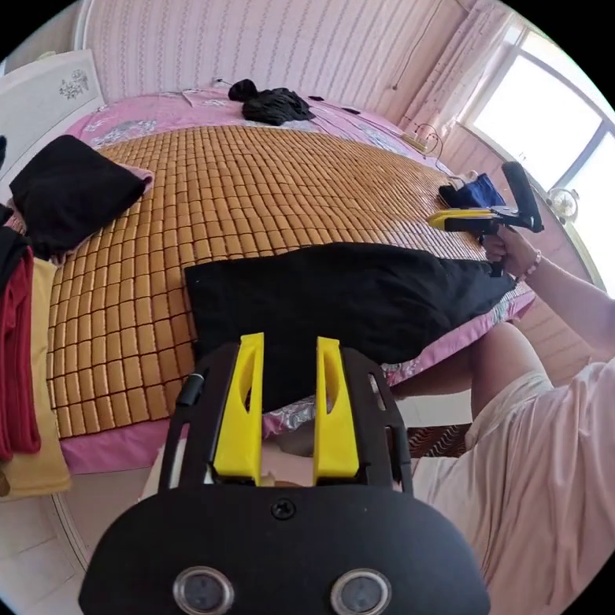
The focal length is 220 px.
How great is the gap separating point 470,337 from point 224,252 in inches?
24.20

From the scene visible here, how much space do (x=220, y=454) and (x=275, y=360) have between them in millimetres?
224

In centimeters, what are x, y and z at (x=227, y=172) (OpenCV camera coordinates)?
(-19.1, -33.9, 47.7)

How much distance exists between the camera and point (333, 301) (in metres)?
0.346

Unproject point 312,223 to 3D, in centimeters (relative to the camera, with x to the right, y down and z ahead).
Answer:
(1.1, -17.7, 45.1)

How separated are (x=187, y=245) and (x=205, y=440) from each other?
0.360m

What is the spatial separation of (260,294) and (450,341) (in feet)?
1.419

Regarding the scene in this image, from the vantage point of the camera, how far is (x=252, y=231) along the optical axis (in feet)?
1.291

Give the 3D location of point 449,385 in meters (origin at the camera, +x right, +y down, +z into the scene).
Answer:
(0.495, 0.253, 0.646)

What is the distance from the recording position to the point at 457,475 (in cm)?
20.8

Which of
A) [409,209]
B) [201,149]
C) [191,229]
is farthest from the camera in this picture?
[409,209]

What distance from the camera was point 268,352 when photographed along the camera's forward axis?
280 mm

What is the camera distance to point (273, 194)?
1.568 feet

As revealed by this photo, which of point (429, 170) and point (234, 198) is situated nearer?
point (234, 198)

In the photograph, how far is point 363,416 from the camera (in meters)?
0.074

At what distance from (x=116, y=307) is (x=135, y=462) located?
225 mm

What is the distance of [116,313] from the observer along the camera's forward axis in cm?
25.0

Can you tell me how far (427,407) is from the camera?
977 mm

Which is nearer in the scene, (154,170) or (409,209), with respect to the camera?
(154,170)

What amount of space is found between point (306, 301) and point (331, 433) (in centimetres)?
27.1

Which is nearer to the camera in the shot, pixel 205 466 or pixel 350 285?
pixel 205 466

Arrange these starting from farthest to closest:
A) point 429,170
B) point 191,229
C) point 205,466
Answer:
1. point 429,170
2. point 191,229
3. point 205,466

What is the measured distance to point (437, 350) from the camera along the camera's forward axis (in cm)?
42.5
